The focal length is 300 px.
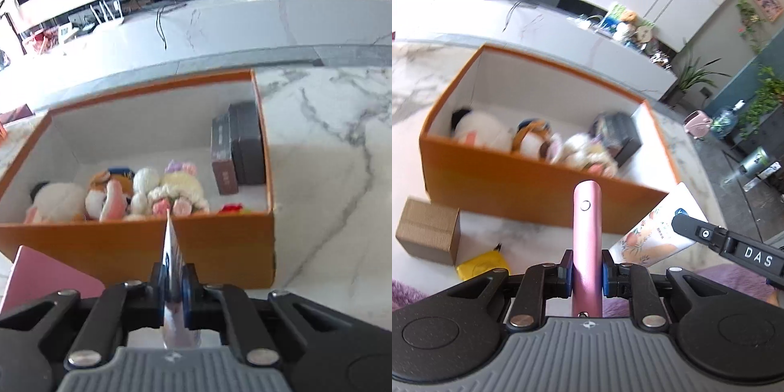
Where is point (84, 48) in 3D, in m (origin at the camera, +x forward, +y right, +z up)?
(1.666, -0.694, 0.937)

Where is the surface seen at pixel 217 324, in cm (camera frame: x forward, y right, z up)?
(8.9, 0.7, -4.0)

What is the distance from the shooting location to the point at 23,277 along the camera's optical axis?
165 mm

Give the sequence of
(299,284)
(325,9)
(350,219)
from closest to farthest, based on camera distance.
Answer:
1. (299,284)
2. (350,219)
3. (325,9)

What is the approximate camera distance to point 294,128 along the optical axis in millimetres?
433

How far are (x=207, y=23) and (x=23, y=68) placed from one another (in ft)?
4.287

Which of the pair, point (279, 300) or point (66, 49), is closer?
point (279, 300)

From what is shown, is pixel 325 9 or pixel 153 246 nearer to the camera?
pixel 153 246

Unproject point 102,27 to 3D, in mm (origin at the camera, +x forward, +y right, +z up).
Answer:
(1618, -567, 1056)

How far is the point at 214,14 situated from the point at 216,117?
4.697 feet

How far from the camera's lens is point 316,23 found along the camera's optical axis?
143.7 cm

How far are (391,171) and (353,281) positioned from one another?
0.173 meters

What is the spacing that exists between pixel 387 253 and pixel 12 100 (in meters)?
2.469

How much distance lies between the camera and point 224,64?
1.553 metres

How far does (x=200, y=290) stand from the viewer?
0.099 meters

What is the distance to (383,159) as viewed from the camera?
0.356m

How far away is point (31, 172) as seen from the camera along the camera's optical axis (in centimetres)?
35.9

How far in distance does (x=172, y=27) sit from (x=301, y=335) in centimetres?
180.8

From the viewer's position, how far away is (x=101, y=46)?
1656mm

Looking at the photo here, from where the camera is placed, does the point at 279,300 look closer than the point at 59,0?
Yes

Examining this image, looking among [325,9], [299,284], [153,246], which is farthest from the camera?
[325,9]

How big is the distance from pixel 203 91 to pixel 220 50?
148.3cm

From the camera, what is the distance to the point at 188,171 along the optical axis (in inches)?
12.61
